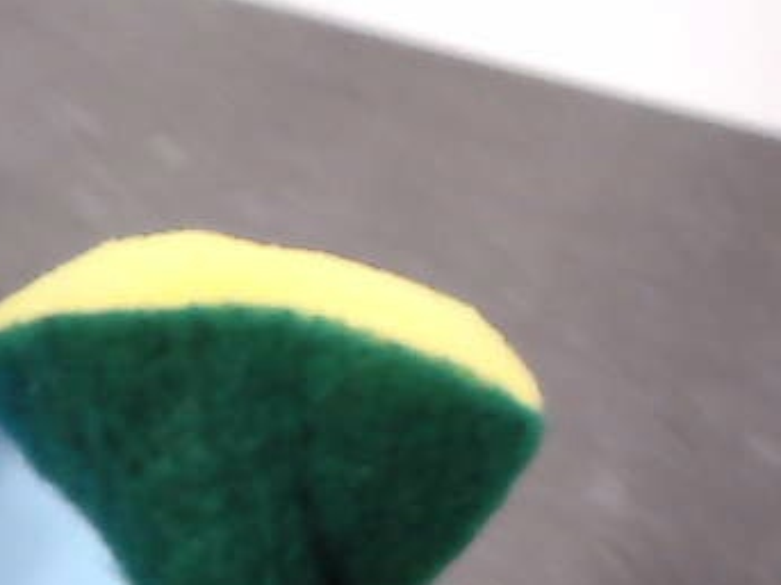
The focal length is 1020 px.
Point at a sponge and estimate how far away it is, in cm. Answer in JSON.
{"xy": [285, 429], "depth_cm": 9.5}
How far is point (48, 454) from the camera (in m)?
0.10
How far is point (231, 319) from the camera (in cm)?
9.0
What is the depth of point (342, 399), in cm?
9.6
